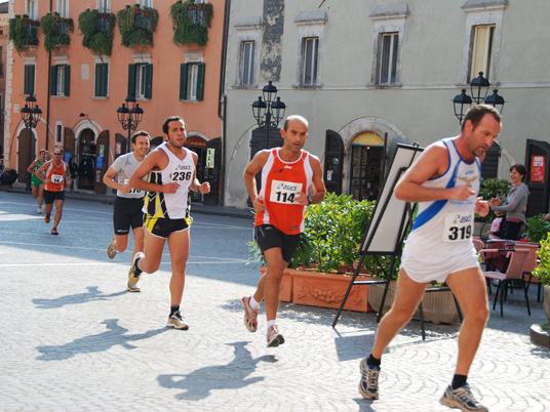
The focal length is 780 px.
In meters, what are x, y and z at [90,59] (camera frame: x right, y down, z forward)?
(-8.79, -6.98, 37.44)

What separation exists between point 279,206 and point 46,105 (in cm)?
3595

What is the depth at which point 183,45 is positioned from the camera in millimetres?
32323

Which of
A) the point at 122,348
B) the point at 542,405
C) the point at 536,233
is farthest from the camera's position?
the point at 536,233

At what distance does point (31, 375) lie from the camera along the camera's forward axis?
5.32 metres

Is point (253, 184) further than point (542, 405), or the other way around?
point (253, 184)

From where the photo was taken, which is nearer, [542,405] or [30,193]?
[542,405]

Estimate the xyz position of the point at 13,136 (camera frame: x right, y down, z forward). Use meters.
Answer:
(-14.28, -3.79, 42.96)

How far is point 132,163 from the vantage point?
1012 cm

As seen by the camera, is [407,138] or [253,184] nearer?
[253,184]

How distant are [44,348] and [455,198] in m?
3.42

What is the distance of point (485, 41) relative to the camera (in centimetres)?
2303

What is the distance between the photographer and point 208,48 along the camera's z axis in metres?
31.5

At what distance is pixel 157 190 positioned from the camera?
7305 millimetres

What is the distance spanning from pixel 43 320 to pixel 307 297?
2.90 meters

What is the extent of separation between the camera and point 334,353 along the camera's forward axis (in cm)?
646

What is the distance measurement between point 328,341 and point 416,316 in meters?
1.57

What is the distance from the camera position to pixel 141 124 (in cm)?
3500

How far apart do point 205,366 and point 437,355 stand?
2.05 metres

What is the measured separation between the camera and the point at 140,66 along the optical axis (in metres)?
34.9

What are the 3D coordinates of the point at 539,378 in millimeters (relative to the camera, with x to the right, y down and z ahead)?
(2015, 1318, 5948)

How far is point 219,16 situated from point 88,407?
91.4ft

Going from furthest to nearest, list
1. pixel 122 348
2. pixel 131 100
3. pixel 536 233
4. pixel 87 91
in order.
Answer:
pixel 87 91 → pixel 131 100 → pixel 536 233 → pixel 122 348
